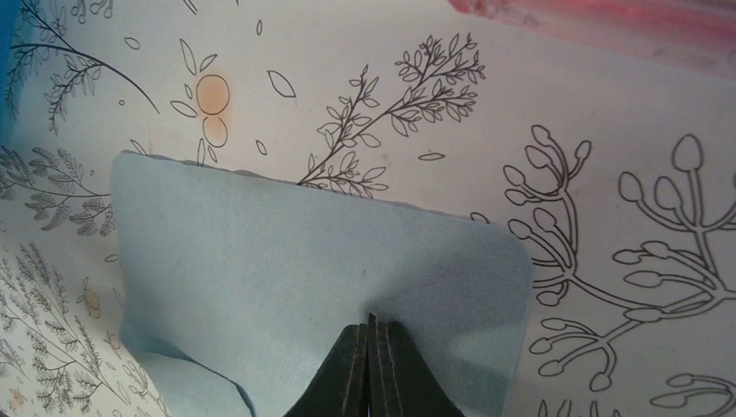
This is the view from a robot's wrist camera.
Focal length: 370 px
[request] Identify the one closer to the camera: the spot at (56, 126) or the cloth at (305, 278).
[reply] cloth at (305, 278)
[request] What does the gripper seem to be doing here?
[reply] It seems to be handling the pale blue cloth, perhaps to fold or pick it up, though a single photo can't confirm which.
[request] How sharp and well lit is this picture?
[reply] The picture is somewhat dim and slightly soft, with the red item at the top edge looking blurred.
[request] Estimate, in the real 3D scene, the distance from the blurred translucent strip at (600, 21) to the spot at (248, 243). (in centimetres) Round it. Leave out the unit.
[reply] 10
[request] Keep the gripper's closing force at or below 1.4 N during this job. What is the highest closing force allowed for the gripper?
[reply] The highest closing force allowed is 1.4 N.
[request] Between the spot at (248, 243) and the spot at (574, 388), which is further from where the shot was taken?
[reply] spot at (248, 243)
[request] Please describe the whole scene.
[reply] A pale blue cloth with a folded lower left corner lies on a white surface printed with dark outlines of branches, leaves and berries. A dark gripper tip points in from the bottom edge, over the cloth. Part of a translucent red or pink item shows at the top right, and a bit of something blue shows at the top left.
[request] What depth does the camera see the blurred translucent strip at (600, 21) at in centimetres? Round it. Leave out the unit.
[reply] 6
